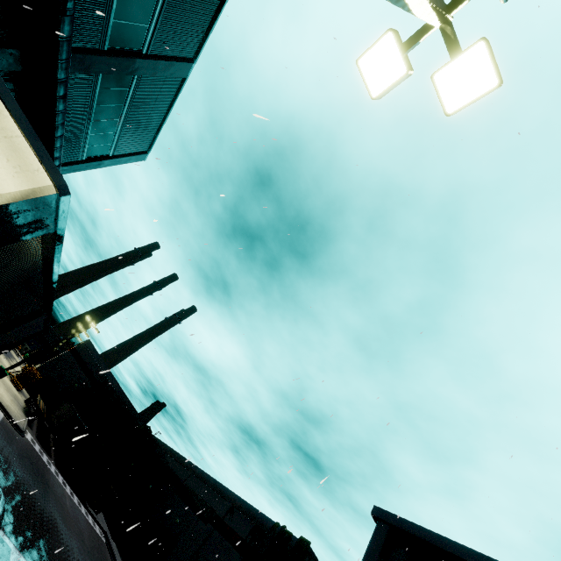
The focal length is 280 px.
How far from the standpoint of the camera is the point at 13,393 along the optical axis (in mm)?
34156

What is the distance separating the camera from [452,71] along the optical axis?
13.1 ft

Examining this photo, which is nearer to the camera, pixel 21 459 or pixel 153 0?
pixel 153 0

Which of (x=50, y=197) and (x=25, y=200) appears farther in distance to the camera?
(x=50, y=197)

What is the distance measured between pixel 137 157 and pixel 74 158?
154 inches

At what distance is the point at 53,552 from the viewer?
52.3ft

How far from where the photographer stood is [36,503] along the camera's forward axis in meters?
18.5

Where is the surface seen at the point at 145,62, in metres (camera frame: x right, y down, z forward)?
(-5.77, -9.34, 12.02)

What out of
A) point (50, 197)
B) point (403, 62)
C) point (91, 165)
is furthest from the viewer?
point (91, 165)

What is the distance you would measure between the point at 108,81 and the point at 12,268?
12.8m

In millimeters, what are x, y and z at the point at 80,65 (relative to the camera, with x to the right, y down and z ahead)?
(-7587, -8151, 10625)

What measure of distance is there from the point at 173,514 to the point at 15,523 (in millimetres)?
24348

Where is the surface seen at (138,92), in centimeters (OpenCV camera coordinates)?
(-699, -923, 1377)

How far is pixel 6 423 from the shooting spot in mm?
24047

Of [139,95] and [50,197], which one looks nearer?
[50,197]

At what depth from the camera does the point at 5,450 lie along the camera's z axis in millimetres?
19594

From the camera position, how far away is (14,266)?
386 cm

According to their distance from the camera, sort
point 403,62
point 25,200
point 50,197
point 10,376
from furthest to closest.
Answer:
1. point 10,376
2. point 403,62
3. point 50,197
4. point 25,200

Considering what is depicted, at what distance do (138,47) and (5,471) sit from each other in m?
24.6

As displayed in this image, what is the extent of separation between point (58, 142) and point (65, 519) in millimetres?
27598

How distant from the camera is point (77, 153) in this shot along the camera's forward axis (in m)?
16.0

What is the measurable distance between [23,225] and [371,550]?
28.0 meters

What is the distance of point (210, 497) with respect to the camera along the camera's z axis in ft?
107
